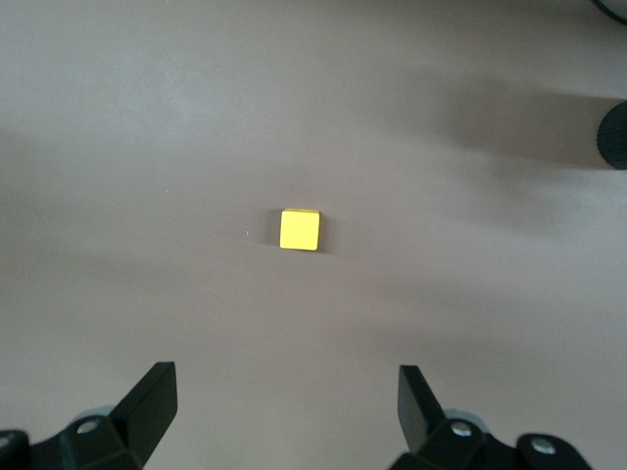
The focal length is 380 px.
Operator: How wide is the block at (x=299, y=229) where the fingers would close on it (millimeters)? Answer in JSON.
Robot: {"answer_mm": 51}
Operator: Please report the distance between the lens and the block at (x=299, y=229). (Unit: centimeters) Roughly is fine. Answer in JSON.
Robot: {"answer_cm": 50}
